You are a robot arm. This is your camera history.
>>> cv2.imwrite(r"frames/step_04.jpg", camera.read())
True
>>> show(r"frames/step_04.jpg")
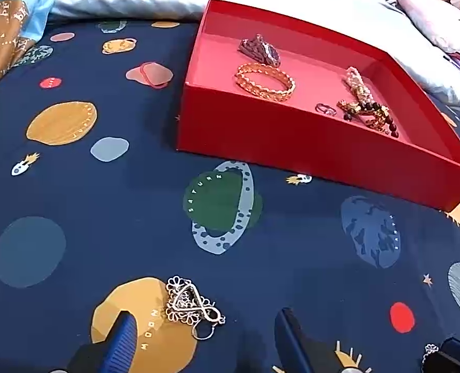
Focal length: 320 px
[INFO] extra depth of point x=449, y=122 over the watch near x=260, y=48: 91 millimeters
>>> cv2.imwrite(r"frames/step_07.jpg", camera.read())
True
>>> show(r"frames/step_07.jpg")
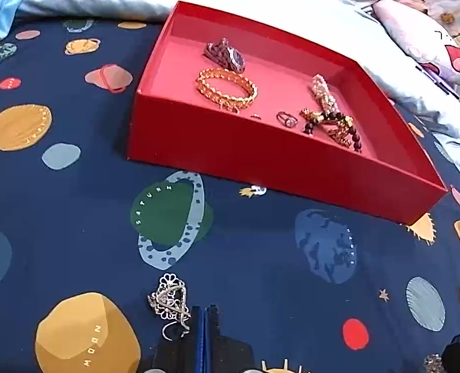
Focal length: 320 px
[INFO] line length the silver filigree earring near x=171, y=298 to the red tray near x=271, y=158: 102 millimeters
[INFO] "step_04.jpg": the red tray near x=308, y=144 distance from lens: 194 millimeters
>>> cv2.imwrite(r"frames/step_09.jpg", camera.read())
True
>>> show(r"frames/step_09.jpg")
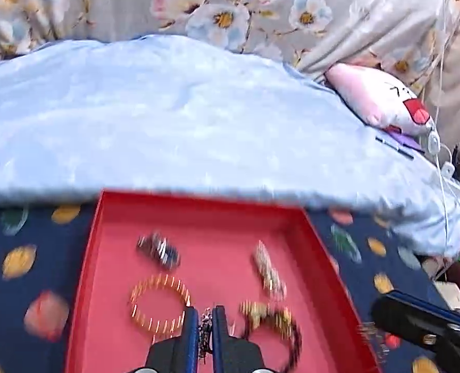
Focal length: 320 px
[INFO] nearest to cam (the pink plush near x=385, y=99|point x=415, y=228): point x=415, y=228
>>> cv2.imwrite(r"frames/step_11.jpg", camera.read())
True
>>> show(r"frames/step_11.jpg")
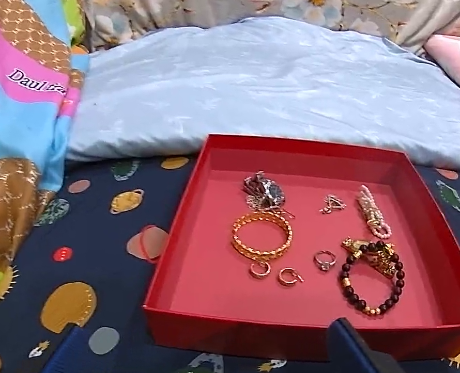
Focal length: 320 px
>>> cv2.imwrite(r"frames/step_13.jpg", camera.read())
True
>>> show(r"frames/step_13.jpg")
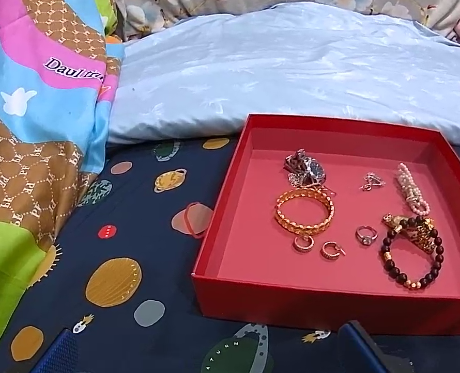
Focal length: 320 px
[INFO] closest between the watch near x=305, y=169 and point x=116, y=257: point x=116, y=257
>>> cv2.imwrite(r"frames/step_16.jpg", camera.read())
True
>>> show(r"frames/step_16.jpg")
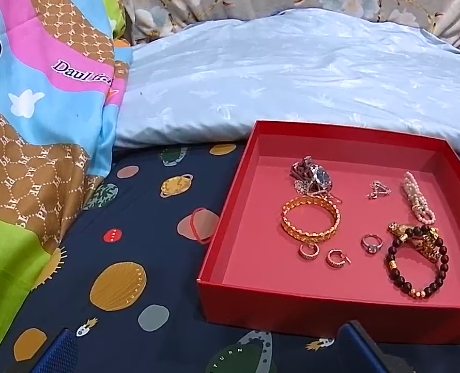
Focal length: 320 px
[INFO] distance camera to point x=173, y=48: 804 millimeters
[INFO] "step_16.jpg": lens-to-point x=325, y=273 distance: 242 millimeters
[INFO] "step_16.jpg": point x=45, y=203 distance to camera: 304 millimeters
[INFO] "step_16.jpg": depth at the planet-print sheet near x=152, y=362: 189 millimeters
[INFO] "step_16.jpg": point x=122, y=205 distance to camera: 345 millimeters
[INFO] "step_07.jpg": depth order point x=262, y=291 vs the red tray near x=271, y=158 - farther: the red tray near x=271, y=158
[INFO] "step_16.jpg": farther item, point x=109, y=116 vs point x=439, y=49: point x=439, y=49
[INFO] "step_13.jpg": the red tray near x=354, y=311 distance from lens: 177 millimeters
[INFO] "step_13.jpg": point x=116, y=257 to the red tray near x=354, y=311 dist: 205 millimeters
